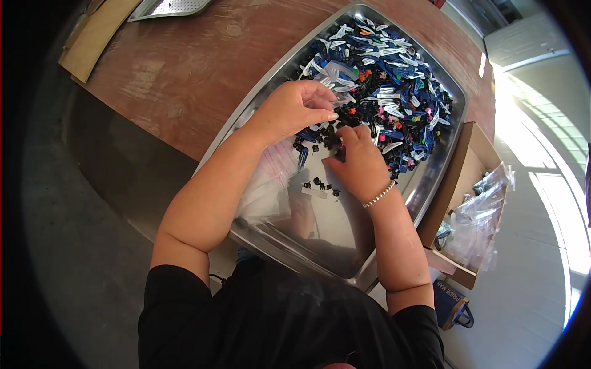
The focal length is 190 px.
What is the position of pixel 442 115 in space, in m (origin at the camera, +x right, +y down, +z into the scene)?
(0.317, -0.169, 0.354)

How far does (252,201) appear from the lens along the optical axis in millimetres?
313

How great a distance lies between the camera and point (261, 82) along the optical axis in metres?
0.27

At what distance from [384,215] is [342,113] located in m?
0.20

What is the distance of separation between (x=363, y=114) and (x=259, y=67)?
0.735 ft

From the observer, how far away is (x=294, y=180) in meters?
0.72

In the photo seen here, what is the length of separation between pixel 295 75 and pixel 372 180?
0.782ft

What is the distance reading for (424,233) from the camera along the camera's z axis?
1.032ft

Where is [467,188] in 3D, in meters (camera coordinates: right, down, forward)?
(0.429, 0.009, 0.393)

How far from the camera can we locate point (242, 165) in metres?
0.23

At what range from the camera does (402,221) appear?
250mm

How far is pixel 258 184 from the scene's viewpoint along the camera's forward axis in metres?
0.31

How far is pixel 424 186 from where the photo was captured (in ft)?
1.19

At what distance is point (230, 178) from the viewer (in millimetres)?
223

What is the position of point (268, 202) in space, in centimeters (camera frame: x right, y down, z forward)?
(-7.4, 2.9, 31.9)

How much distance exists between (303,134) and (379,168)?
142 mm
